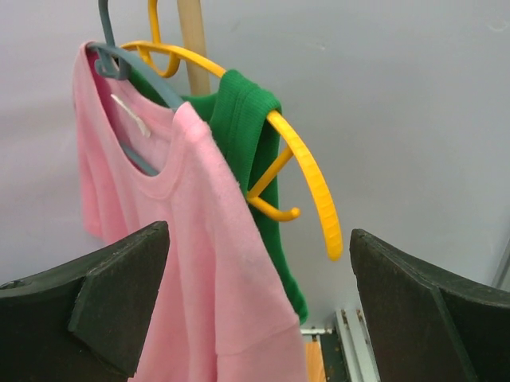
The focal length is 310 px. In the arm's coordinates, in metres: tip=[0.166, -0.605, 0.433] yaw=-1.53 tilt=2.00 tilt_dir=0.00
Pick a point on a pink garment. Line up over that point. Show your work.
Pink garment: at (225, 321)
Where the gripper would land: (268, 346)
Gap right in the picture ≈ -0.026 m
Gap up in the picture ≈ 0.011 m
Picture right, in the arm's axes = (cos(yaw), sin(yaw)) = (cos(-1.53), sin(-1.53)) = (0.041, -0.999)
Picture up, in the arm's axes = (-sin(yaw), cos(yaw)) = (0.999, 0.041)
Move = gap right × picture right + gap up × picture up = -0.026 × (0.041, -0.999) + 0.011 × (0.999, 0.041) = (0.010, 0.026) m
New position = tip + move = (0.166, -0.605) + (0.010, 0.026) = (0.176, -0.579) m
Distance to move = √(0.010² + 0.026²) = 0.028 m
Lined up already (within 0.02 m)? 0.028 ≥ 0.02, so no
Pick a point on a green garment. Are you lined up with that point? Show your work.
Green garment: at (234, 111)
Where the gripper would land: (268, 346)
Gap right in the picture ≈ -0.012 m
Gap up in the picture ≈ 0.068 m
Picture right, in the arm's axes = (cos(yaw), sin(yaw)) = (cos(-1.53), sin(-1.53)) = (0.041, -0.999)
Picture up, in the arm's axes = (-sin(yaw), cos(yaw)) = (0.999, 0.041)
Move = gap right × picture right + gap up × picture up = -0.012 × (0.041, -0.999) + 0.068 × (0.999, 0.041) = (0.067, 0.015) m
New position = tip + move = (0.166, -0.605) + (0.067, 0.015) = (0.233, -0.590) m
Distance to move = √(0.067² + 0.015²) = 0.069 m
Lined up (within 0.02 m)? 0.069 ≥ 0.02, so no
